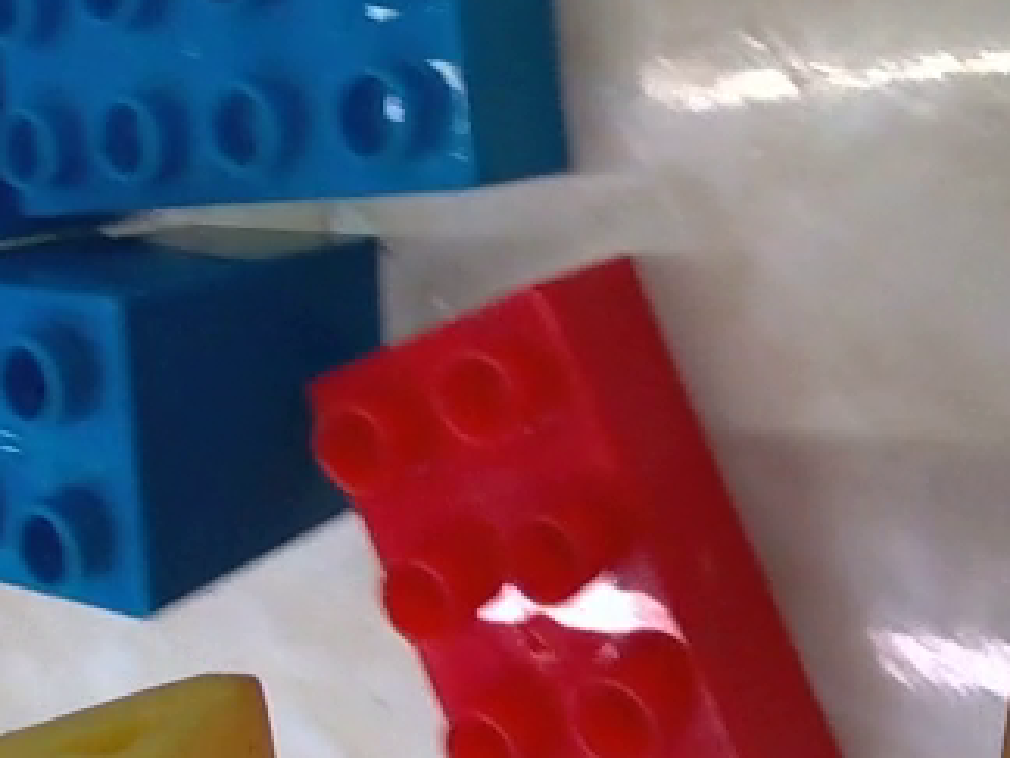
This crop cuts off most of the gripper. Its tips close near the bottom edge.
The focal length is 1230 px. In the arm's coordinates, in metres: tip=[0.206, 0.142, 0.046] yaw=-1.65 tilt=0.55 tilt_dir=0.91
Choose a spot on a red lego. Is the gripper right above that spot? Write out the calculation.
Red lego: at (578, 594)
Where the gripper would land: (802, 564)
Gap right in the picture ~ -0.015 m
Gap up in the picture ~ 0.002 m
Picture right, in the arm's axes = (cos(yaw), sin(yaw)) = (cos(-1.65), sin(-1.65)) = (-0.079, -0.997)
Picture up, in the arm's axes = (-sin(yaw), cos(yaw)) = (0.997, -0.079)
Move = gap right * picture right + gap up * picture up = -0.015 * (-0.079, -0.997) + 0.002 * (0.997, -0.079) = (0.003, 0.015) m
Target = tip + move = (0.206, 0.142) + (0.003, 0.015) = (0.209, 0.157) m
Distance to move = sqrt(0.003**2 + 0.015**2) = 0.015 m
Lined up (within 0.02 m)? 0.015 < 0.02, so yes
